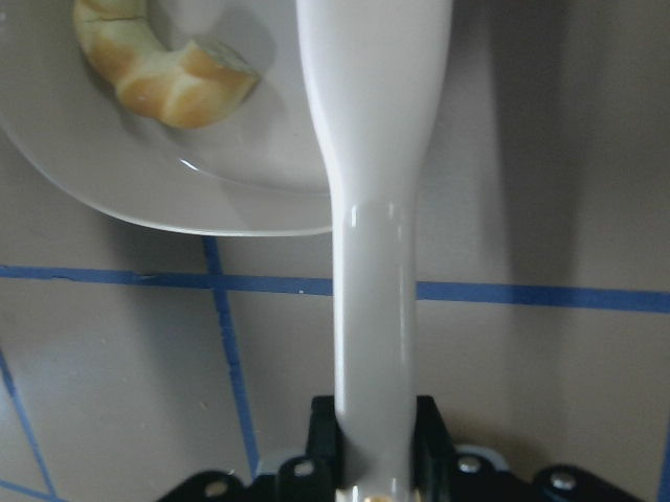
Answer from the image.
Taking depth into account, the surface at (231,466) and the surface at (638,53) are thirty-three centimetres apart.
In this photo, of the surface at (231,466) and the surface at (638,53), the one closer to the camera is the surface at (638,53).
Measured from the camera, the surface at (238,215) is twenty-four centimetres away.
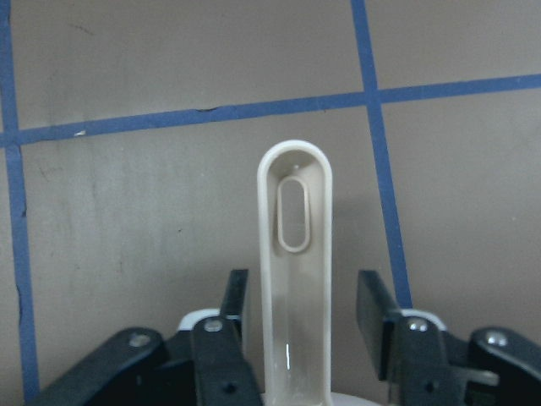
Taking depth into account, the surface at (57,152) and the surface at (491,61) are thirty centimetres apart.
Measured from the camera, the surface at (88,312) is twenty-five centimetres away.
